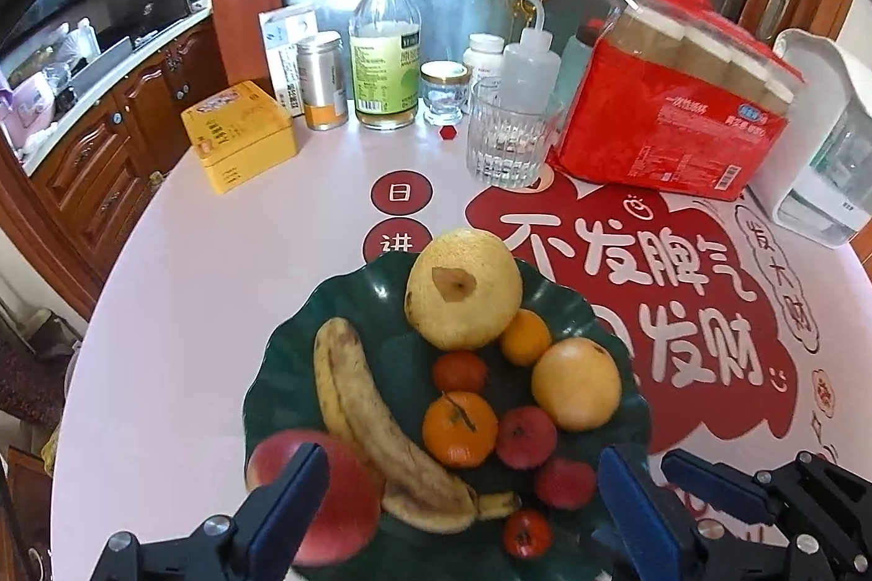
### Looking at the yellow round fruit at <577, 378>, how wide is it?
About 0.047 m, judging by the image.

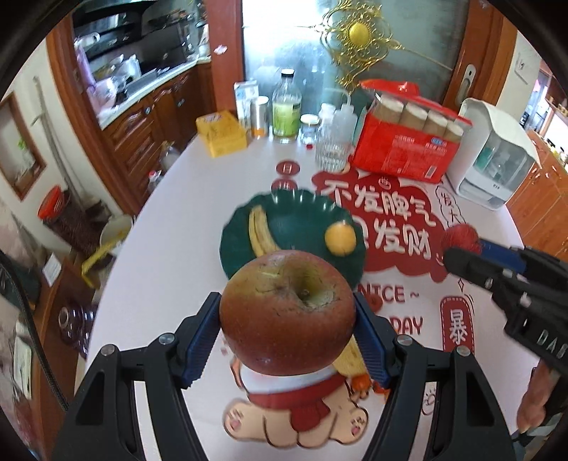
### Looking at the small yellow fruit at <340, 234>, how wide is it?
About 0.052 m, judging by the image.

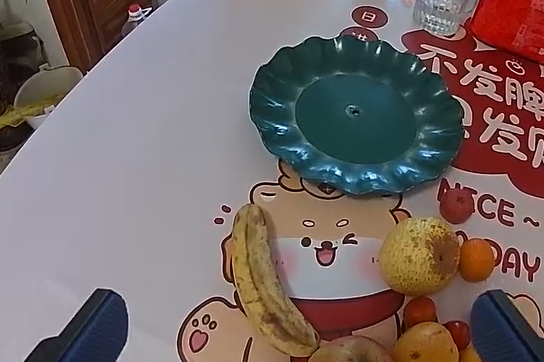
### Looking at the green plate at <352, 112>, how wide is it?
About 0.240 m, judging by the image.

